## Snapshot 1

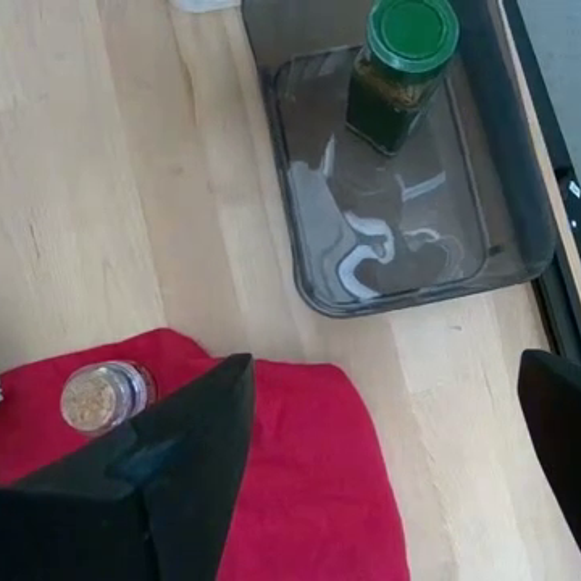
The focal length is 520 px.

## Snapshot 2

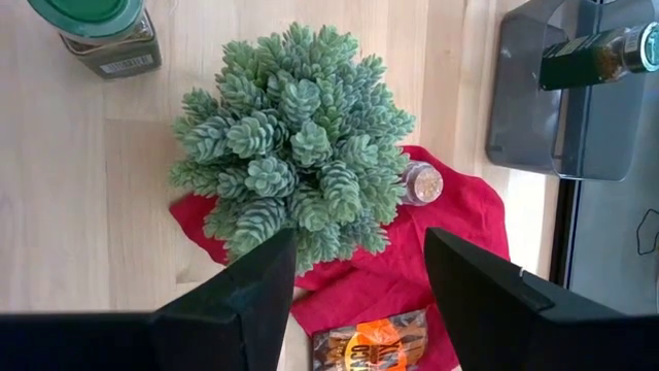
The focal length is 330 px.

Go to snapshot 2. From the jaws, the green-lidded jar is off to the right as seen in the photo.
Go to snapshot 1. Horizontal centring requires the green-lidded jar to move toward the left.
